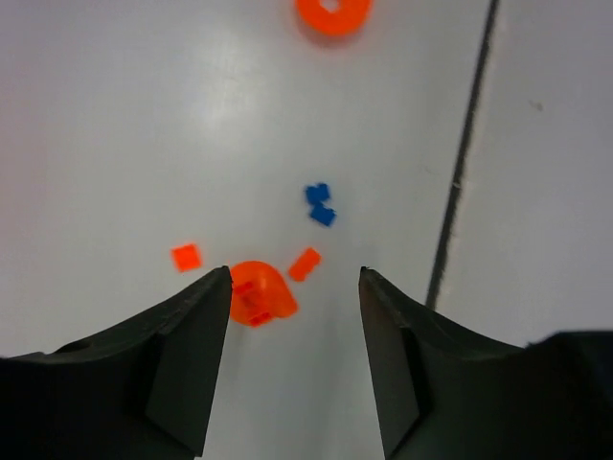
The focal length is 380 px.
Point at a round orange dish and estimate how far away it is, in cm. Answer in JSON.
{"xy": [343, 21], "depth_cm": 22.0}
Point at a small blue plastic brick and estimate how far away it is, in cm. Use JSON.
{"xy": [322, 215], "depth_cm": 25.2}
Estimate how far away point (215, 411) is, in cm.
27.4
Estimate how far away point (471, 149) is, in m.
0.256
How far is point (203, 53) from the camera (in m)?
0.229
